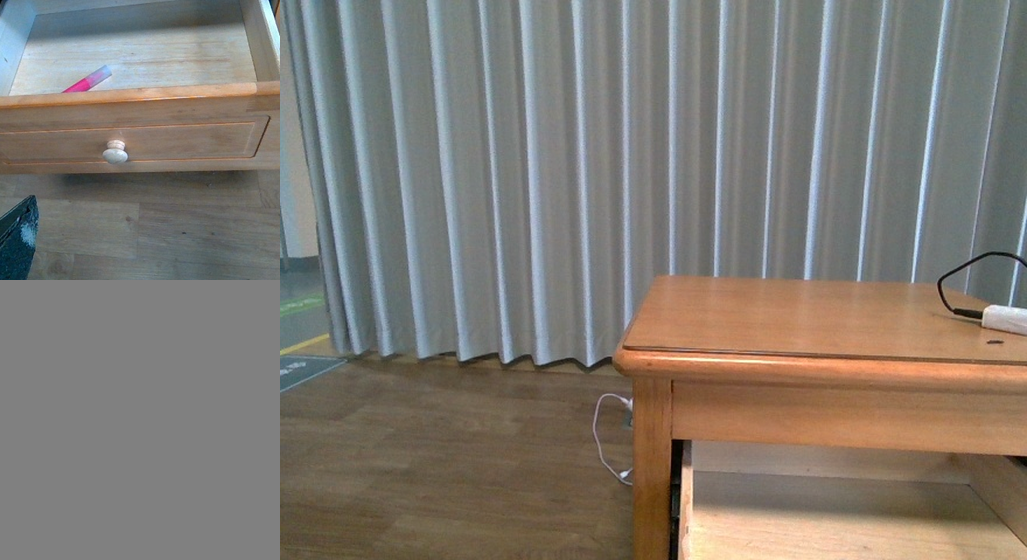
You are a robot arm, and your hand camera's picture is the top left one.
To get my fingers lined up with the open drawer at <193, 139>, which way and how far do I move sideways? 5.1 centimetres to the right
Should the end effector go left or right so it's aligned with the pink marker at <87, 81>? left
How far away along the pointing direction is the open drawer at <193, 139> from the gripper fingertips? 17.9 centimetres
